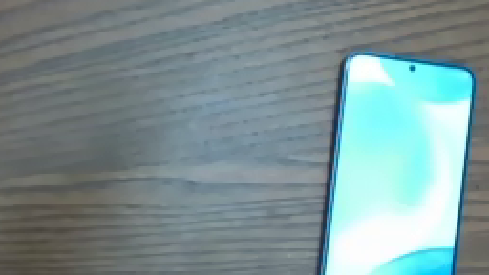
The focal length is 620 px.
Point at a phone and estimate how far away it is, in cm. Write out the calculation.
Position in the image: (407, 96)
Opposite edges: (330, 193), (461, 208)
Apparent size = √((461 − 330)² + (208 − 193)²) = 132 px
Physical size ≈ 7.4 cm
Depth = focal length × physical size ÷ apparent size = 620 × 7.4 ÷ 132 = 34.8 cm
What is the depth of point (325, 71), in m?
0.344
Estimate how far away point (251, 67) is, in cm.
34.0
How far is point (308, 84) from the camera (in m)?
0.343
